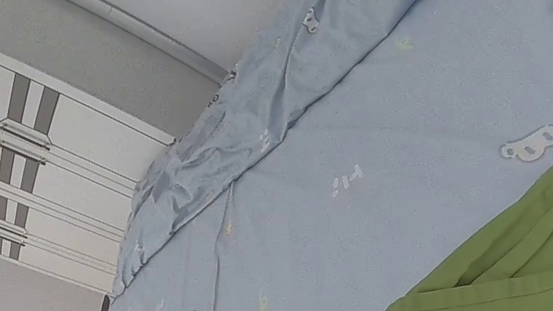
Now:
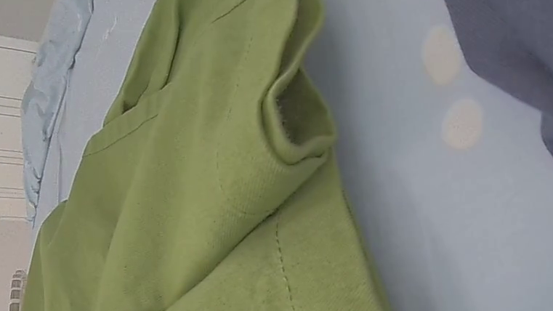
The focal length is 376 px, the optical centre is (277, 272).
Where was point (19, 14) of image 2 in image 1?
[154, 102]
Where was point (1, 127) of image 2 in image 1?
[101, 198]
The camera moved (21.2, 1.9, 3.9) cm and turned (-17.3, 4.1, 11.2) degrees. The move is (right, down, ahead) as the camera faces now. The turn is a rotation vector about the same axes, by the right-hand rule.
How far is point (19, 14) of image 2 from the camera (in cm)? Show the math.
Same point in image 1: (154, 102)
Lens distortion: too large to triangulate
Estimated depth ≈ 104.5 cm
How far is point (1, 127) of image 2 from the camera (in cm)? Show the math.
Same point in image 1: (101, 198)
Lens distortion: too large to triangulate
Estimated depth ≈ 140.8 cm
